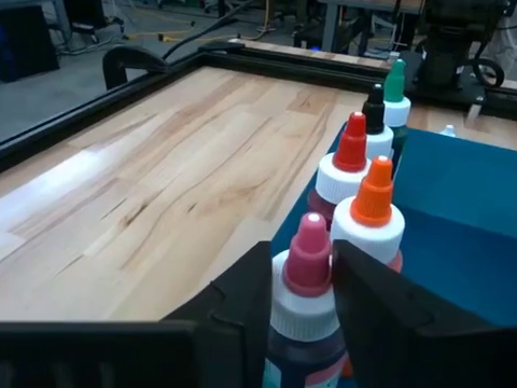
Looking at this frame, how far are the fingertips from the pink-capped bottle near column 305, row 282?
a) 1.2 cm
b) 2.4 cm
a) 1.2 cm
